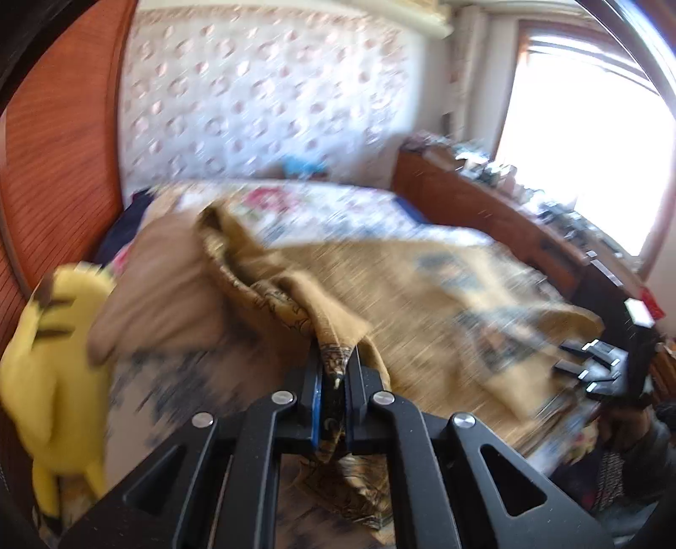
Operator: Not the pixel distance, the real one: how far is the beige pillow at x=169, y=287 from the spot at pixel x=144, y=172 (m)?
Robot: around 2.017 m
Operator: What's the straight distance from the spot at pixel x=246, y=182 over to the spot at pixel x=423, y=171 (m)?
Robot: around 1.363 m
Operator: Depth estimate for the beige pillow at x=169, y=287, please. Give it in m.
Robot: around 0.198 m
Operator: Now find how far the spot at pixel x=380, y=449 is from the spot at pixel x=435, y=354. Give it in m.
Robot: around 0.186 m
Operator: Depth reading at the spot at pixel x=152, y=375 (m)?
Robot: around 0.165 m
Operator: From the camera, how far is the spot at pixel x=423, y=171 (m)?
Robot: around 1.867 m
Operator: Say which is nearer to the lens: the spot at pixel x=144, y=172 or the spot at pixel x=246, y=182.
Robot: the spot at pixel x=246, y=182
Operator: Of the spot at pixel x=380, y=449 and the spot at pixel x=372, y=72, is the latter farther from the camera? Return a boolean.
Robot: true
